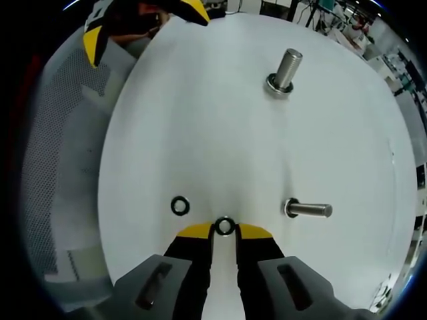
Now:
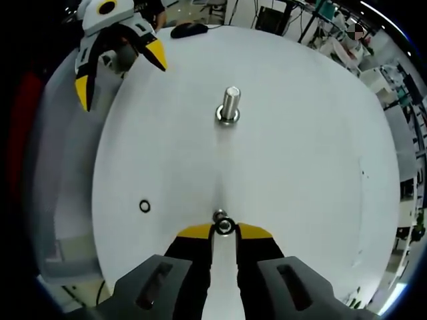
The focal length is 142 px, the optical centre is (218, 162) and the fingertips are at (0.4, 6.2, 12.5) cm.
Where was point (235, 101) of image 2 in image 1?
[295, 64]
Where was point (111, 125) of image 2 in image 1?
[123, 108]
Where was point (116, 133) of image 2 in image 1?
[129, 114]
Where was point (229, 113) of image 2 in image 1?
[283, 81]
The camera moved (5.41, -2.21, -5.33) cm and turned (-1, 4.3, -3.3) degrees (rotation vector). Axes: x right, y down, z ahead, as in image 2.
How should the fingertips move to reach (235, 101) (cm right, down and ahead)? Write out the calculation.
Match in image 1: (295, 64)
Lens distortion: too large to triangulate
Estimated depth ≈ 15.6 cm
Right of the camera ≈ 2.1 cm
Down from the camera ≈ -7.3 cm
From the fingertips = (right, down, depth) - fingertips = (2.1, -7.3, 15.6) - (0.4, 6.2, 12.5) = (1.7, -13.5, 3.1) cm
Is that point where the fingertips would close? no
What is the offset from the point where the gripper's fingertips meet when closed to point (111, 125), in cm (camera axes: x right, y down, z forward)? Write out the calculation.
Match in image 1: (123, 108)
Lens distortion: too large to triangulate
Estimated depth ≈ 20.2 cm
Right of the camera ≈ -19.8 cm
Down from the camera ≈ -6.9 cm
From the fingertips = (right, down, depth) - fingertips = (-19.8, -6.9, 20.2) - (0.4, 6.2, 12.5) = (-20.2, -13.1, 7.7) cm
Is that point where the fingertips would close? no
